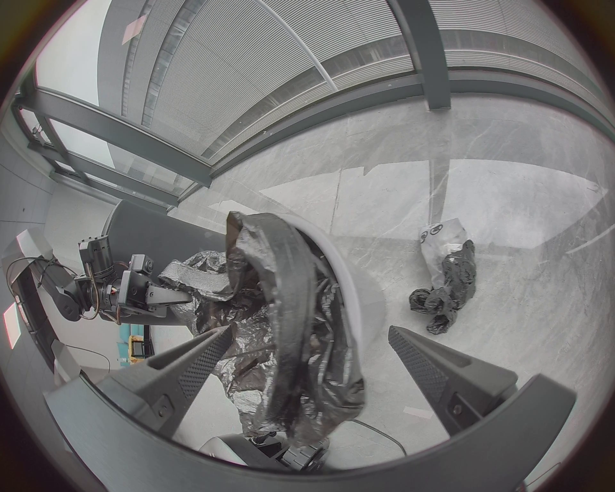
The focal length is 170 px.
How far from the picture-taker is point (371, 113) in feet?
1.39

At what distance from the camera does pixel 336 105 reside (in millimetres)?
467

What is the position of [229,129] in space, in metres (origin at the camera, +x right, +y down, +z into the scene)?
(-0.421, -0.641, 0.743)

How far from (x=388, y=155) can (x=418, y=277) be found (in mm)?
303

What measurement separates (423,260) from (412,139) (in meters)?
0.30

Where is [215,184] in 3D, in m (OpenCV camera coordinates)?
(-0.679, -0.465, 1.100)

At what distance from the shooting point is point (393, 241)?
0.32m

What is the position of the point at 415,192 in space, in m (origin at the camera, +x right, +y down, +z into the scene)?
(0.235, -0.117, 0.308)

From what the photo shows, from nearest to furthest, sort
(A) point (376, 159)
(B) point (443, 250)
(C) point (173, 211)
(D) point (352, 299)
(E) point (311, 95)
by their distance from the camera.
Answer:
(D) point (352, 299), (B) point (443, 250), (A) point (376, 159), (E) point (311, 95), (C) point (173, 211)

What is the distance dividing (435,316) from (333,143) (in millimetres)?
546

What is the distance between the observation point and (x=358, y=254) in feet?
1.18

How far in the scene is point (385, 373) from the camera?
0.26 meters

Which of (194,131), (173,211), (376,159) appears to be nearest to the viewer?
(376,159)

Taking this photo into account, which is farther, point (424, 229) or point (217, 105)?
point (217, 105)

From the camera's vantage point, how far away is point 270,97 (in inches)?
20.97

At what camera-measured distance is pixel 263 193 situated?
0.65 m

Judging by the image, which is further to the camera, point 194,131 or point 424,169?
point 194,131

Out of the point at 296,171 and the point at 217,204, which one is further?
the point at 217,204

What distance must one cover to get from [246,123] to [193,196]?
1.23m

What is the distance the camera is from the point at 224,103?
1.845ft

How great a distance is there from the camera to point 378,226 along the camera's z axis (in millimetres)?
344

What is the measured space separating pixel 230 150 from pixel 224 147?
0.05 m

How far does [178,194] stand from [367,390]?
285.4 centimetres
